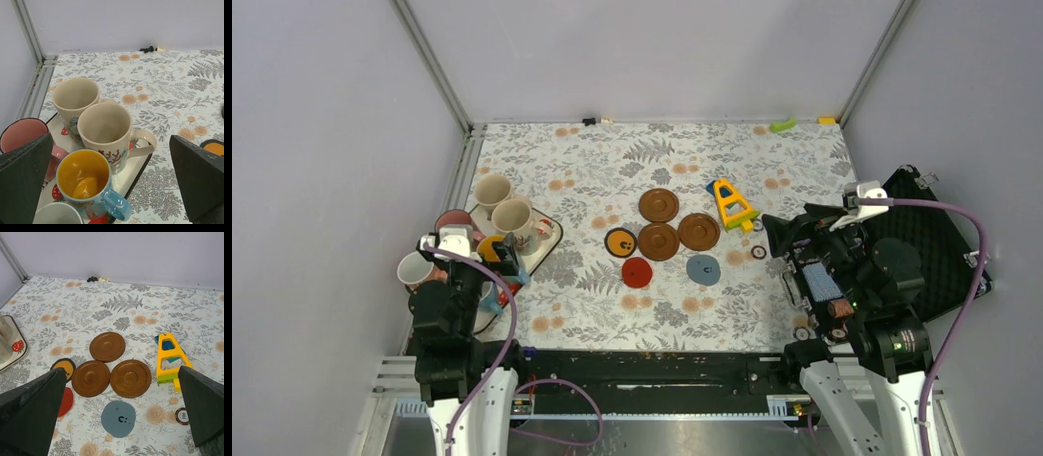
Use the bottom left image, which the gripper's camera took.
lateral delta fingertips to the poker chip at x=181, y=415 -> 5 in right
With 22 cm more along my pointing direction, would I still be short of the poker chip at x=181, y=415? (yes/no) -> no
